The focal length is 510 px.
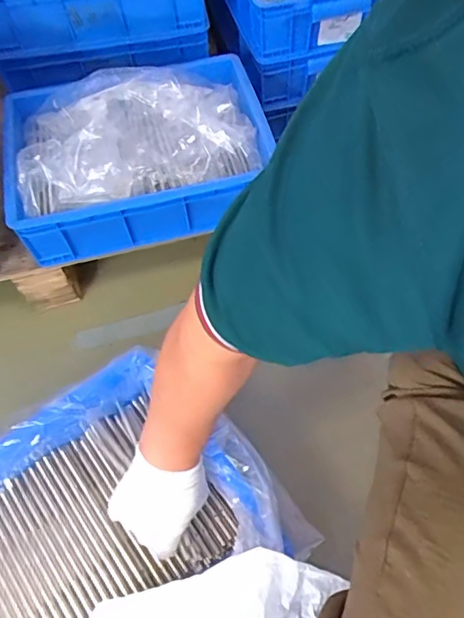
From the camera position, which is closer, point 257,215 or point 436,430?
point 257,215

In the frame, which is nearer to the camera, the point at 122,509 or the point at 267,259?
the point at 267,259

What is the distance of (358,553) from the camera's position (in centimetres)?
33.5

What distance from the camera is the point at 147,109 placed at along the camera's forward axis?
2.507 ft

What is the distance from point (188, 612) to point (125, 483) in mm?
145

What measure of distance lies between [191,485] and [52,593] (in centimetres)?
20.2

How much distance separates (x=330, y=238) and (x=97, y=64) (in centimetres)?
78.5

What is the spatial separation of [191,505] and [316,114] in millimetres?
440

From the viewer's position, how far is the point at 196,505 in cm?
54.8

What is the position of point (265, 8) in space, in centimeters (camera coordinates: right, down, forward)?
(5.8, -51.6, 87.4)

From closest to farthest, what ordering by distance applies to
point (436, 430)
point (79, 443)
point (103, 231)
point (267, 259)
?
point (267, 259) → point (436, 430) → point (79, 443) → point (103, 231)

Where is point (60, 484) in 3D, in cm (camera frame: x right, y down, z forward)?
(-20.7, 21.2, 63.2)

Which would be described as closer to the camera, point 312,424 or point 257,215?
point 257,215

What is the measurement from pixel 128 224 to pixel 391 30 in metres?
0.629

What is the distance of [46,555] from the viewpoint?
0.593 m

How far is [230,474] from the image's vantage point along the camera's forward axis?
1.802 ft

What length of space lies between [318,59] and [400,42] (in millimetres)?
878

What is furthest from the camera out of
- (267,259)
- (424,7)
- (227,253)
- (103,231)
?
(103,231)

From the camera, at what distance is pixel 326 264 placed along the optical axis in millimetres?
245

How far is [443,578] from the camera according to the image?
0.913ft

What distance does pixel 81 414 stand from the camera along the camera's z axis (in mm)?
621

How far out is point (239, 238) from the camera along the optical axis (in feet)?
1.010

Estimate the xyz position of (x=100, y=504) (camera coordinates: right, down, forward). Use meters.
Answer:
(-0.156, 0.231, 0.616)
